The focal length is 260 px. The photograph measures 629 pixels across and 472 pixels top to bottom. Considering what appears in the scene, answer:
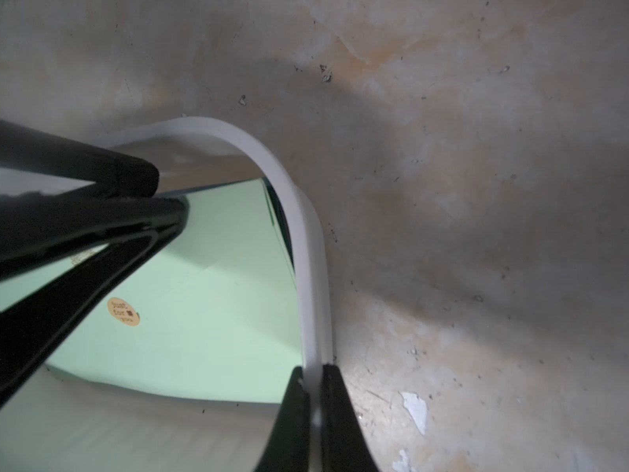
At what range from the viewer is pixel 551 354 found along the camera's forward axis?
12.5 cm

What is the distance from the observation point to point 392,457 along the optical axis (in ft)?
0.47

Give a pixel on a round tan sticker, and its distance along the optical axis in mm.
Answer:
(122, 310), 156 mm

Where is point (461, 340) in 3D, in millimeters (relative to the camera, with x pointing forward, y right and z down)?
(134, 72, 48)

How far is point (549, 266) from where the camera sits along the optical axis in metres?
0.12

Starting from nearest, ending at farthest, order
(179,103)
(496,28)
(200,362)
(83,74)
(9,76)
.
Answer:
(496,28)
(200,362)
(179,103)
(83,74)
(9,76)

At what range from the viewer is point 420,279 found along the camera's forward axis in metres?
0.14

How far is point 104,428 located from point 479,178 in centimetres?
26.1

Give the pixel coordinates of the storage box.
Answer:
[309, 253]

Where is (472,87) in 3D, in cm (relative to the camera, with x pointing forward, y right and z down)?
(13.0, 7.6, -6.7)

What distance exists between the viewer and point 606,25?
0.12 meters

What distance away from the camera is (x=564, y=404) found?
124mm

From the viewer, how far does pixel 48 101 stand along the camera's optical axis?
8.33 inches

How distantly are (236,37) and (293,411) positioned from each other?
0.19 metres

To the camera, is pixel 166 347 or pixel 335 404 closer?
pixel 335 404

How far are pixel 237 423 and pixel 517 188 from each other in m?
0.19

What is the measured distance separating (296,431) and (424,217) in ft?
0.35

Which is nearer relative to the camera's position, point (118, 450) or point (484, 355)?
point (484, 355)

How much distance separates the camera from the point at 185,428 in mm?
164
